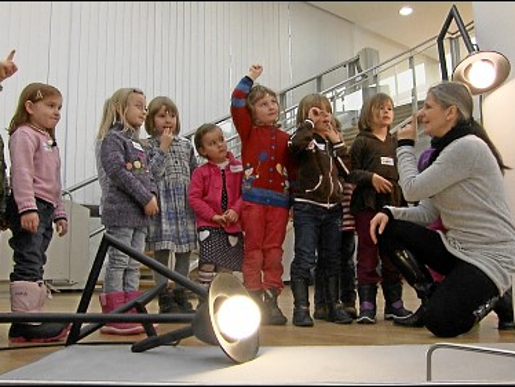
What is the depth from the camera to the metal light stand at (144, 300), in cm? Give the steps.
Edge pixels: (110, 235), (70, 345)
Real size across the line of sight ≈ 22.3 cm
Apparent size = √((110 − 70)² + (345 − 235)²) = 117 px
Focal length ≈ 580 px
Distance from the camera = focal length × real size / apparent size = 580 × 22.3 / 117 = 110.5 cm
